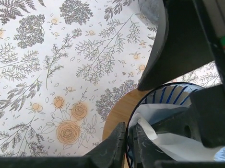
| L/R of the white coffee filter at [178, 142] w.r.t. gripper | Right. |
